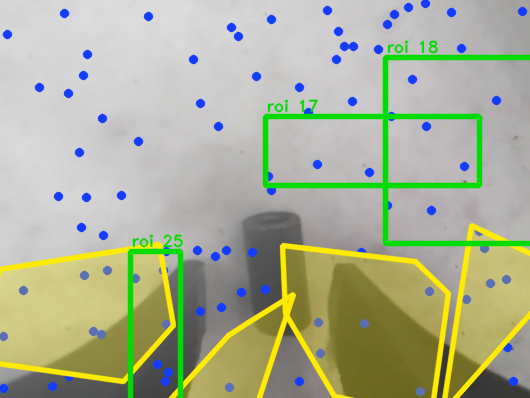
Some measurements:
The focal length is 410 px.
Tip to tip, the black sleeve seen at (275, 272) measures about 4 centimetres.
